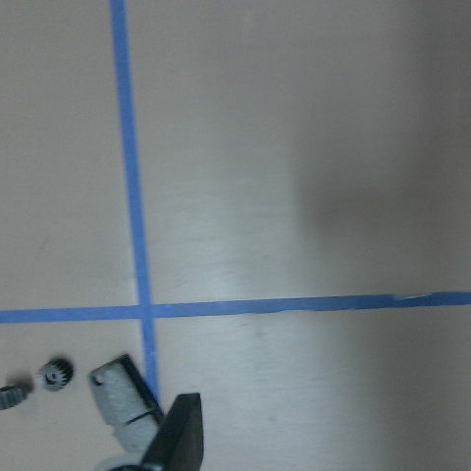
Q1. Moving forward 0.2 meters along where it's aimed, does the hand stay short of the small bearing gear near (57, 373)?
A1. No

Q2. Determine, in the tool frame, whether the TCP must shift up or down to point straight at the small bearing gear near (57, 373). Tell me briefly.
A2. The gripper should go down.

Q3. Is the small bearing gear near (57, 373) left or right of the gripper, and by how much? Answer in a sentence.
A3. The left-right offset of the small bearing gear near (57, 373) with respect to the end effector is 0.189 meters left.

